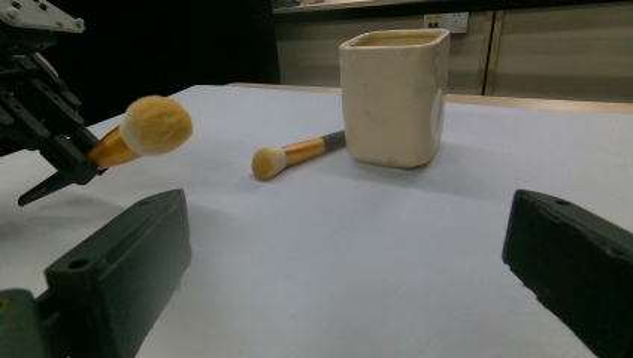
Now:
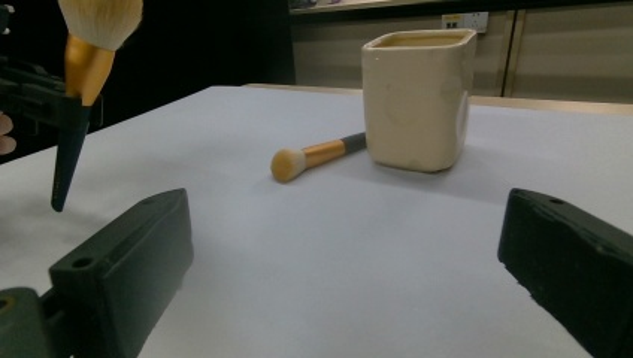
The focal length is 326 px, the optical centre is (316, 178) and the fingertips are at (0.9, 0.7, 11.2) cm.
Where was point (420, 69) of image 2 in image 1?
[394, 68]
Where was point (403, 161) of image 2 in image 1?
[382, 158]
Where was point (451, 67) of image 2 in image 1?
[425, 66]
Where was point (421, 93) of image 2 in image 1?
[396, 91]
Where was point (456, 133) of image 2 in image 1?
[431, 130]
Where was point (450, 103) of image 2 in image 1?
[424, 101]
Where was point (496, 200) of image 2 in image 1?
[474, 195]
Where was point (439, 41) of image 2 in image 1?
[414, 40]
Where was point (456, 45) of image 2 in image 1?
[428, 44]
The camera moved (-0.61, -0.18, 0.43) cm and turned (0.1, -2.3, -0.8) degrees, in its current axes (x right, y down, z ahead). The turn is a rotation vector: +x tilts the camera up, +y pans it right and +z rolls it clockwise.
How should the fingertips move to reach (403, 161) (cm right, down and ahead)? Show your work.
Same point in image 1: (382, 158)
Lens distortion: small
Corrected for the turn = (382, 158) rotated by (-0.1, 2.3, 0.8) degrees = (396, 159)
Parallax in x = 396 - 403 = -7 px, too small to triangulate
Depth by eye ~ 29.1 cm
Right of the camera = (x - centre x) * depth / focal length = (403 - 316) * 29.1 / 326 = 7.8 cm
Down from the camera = (y - centre y) * depth / focal length = (161 - 178) * 29.1 / 326 = -1.5 cm
From the fingertips = (right, down, depth) - fingertips = (7.8, -1.5, 29.1) - (0.9, 0.7, 11.2) = (6.9, -2.2, 17.9) cm
Between the fingers? no
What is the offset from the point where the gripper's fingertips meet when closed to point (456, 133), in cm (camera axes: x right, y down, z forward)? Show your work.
Same point in image 1: (431, 130)
Lens distortion: small
Corrected for the turn = (431, 130) rotated by (-0.1, 2.3, 0.8) degrees = (447, 132)
Parallax in x = 447 - 456 = -9 px, too small to triangulate
Depth by eye ~ 27.0 cm
Right of the camera = (x - centre x) * depth / focal length = (456 - 316) * 27.0 / 326 = 11.6 cm
Down from the camera = (y - centre y) * depth / focal length = (133 - 178) * 27.0 / 326 = -3.7 cm
From the fingertips = (right, down, depth) - fingertips = (11.6, -3.7, 27.0) - (0.9, 0.7, 11.2) = (10.7, -4.4, 15.8) cm
Between the fingers? no
